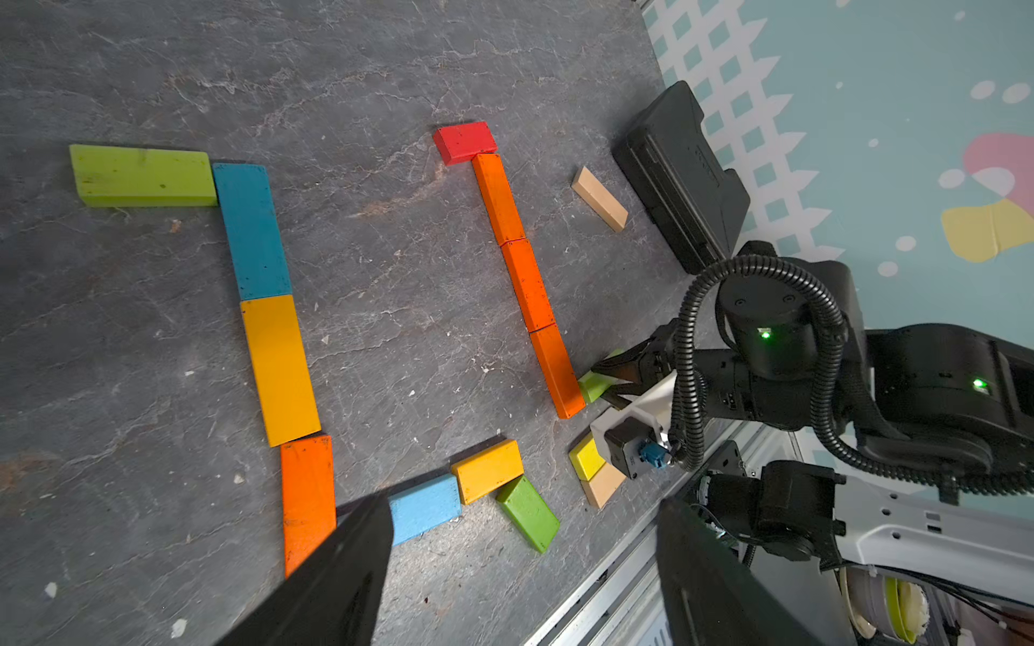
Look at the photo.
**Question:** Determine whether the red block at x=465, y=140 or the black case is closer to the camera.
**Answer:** the red block

